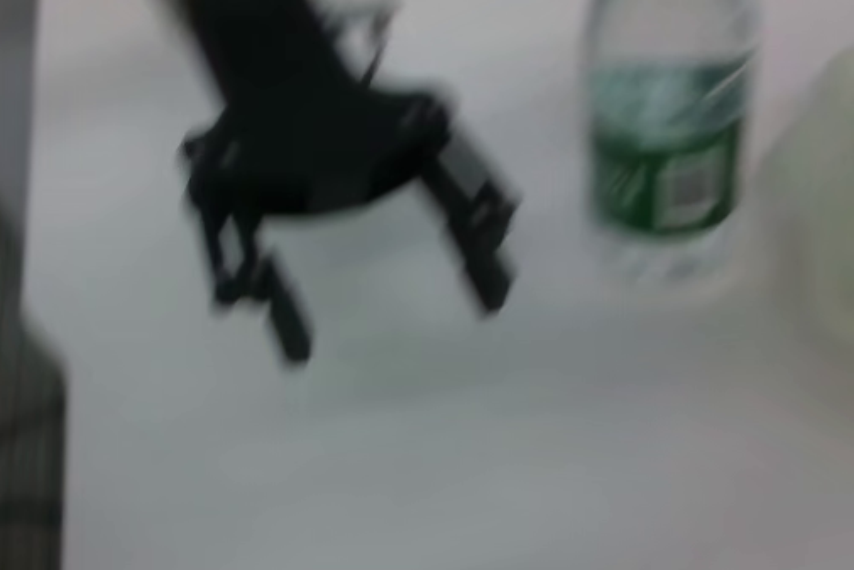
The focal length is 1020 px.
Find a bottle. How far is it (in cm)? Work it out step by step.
Location: (672, 44)
Opposite edges: (591, 119), (746, 119)
Size in pixels = 746 - 591 = 155 px
True size ~ 5.7 cm
Distance = focal length * true size / size in pixels = 1020 * 5.7 / 155 = 37.5 cm
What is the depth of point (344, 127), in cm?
32.4
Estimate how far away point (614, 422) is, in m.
0.403
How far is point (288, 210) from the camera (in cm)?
33.1
